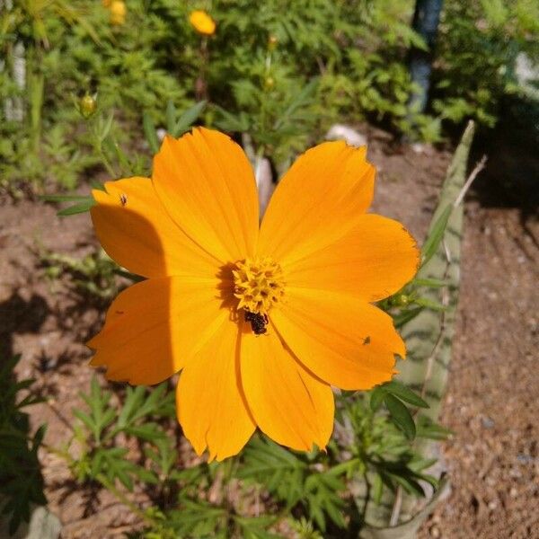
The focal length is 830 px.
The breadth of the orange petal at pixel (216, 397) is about 0.5 inches.
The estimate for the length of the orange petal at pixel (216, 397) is 1.1 inches.
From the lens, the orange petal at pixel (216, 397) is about 6.6 inches away.
